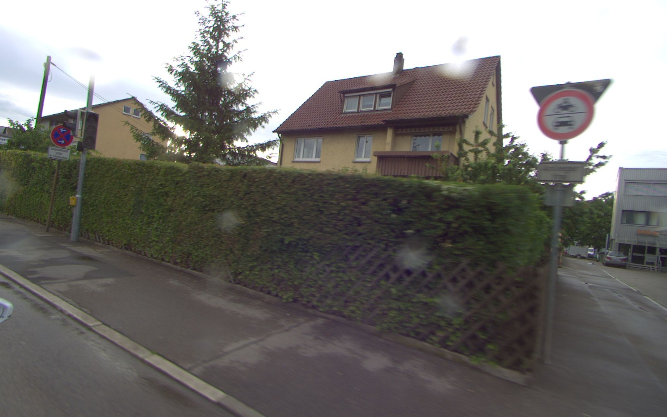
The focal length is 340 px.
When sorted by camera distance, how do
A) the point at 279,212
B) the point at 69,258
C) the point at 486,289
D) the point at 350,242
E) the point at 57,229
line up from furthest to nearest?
the point at 57,229, the point at 69,258, the point at 279,212, the point at 350,242, the point at 486,289

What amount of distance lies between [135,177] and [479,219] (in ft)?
23.6

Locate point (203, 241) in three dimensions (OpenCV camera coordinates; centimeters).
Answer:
(-242, 41, 631)

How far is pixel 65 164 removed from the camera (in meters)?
11.2

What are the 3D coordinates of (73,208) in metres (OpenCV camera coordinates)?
(-7.01, -0.24, 9.18)

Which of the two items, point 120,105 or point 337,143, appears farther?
point 120,105

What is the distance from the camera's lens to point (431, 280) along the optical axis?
401 cm

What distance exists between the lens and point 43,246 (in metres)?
7.74

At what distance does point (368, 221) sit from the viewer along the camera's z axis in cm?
444

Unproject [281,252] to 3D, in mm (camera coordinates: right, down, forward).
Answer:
(-814, 512, 5226)

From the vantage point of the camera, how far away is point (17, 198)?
1125cm

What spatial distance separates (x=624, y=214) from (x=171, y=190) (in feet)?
161

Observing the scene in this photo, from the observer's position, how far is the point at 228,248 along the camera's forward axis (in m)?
5.86

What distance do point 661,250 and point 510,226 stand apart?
52534 mm

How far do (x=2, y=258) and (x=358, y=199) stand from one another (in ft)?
21.8

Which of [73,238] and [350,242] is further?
[73,238]

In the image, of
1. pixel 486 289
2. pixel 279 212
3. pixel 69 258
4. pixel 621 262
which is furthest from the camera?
pixel 621 262

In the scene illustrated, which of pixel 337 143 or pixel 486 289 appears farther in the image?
pixel 337 143

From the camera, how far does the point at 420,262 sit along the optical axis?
13.3 ft

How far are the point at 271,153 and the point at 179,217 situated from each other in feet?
18.5

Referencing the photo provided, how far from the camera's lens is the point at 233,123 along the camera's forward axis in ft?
39.3

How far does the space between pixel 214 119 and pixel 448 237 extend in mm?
10708

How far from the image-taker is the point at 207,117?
10.3 metres
